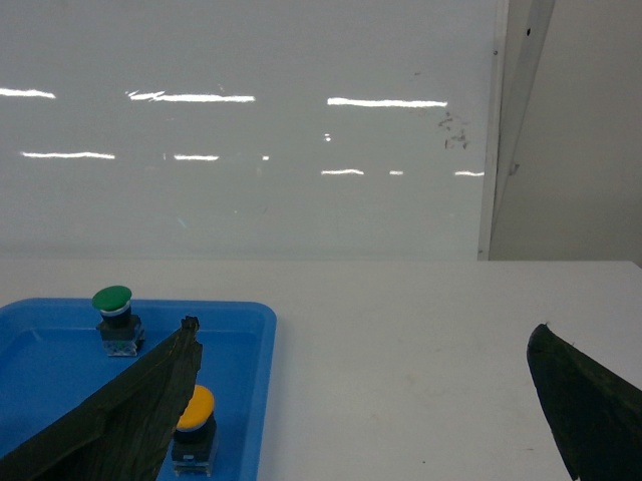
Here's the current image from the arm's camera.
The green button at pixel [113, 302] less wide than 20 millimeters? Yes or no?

No

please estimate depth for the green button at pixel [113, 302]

41.2 centimeters

